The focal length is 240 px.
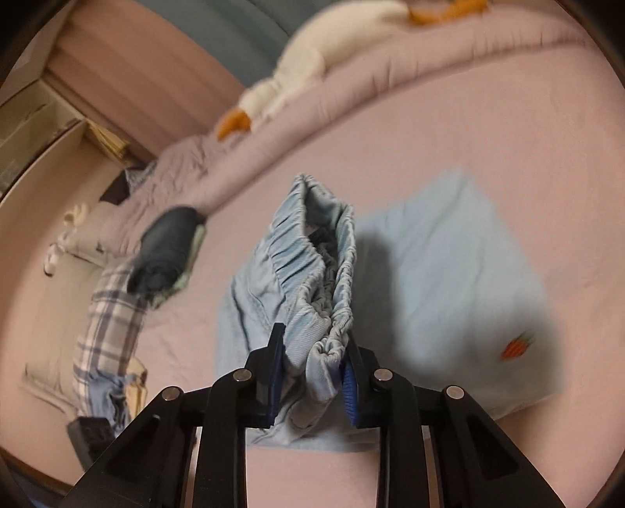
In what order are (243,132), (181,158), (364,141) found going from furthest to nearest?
(181,158) → (243,132) → (364,141)

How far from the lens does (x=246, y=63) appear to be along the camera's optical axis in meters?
0.851

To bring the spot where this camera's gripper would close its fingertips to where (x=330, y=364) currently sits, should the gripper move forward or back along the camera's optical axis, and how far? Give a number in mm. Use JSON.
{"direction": "back", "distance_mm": 42}

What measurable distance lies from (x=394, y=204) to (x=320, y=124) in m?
0.270

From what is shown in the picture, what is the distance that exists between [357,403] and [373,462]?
0.107m

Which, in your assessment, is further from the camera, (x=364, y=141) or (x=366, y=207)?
(x=364, y=141)

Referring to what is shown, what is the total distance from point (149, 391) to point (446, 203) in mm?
615

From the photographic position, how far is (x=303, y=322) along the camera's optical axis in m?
0.096

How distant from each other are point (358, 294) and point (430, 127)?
9.36 inches

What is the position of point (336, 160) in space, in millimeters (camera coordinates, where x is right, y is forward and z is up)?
(35, 349, 166)

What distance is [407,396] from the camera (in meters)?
0.065

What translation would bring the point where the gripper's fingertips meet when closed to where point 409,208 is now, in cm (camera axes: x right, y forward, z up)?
(9.2, 8.9, 9.3)

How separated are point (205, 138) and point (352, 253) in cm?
126.9

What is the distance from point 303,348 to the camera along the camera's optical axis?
0.308 ft

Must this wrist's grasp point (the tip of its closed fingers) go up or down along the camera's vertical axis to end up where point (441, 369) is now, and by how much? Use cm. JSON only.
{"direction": "down", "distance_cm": 3.0}

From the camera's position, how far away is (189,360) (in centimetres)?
33.6

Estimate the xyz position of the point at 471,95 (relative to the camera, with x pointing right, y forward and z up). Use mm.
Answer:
(225, 224, 245)

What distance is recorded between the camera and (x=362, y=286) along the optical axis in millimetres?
209

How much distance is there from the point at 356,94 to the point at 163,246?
20.30 inches

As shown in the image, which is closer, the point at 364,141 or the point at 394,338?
the point at 394,338

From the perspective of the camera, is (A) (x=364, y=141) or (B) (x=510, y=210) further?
(A) (x=364, y=141)

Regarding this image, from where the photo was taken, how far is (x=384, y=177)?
262 millimetres

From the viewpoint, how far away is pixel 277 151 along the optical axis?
0.447 meters

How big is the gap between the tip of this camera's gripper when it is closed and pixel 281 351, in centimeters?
3.7

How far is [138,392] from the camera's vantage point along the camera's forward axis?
0.391m

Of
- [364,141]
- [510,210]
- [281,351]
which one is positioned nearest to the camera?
[281,351]

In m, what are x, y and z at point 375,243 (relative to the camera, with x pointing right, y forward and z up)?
(0.059, 0.224, 0.023)
